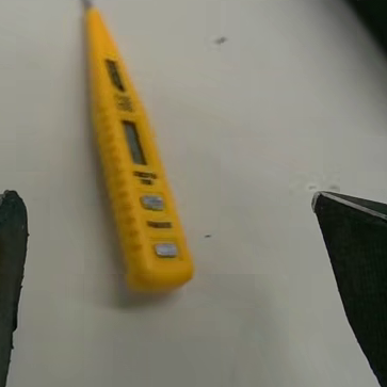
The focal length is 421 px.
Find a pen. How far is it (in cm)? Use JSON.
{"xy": [132, 151], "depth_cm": 11.9}
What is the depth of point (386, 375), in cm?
7.4
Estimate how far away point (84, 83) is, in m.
0.135
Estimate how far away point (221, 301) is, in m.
0.111
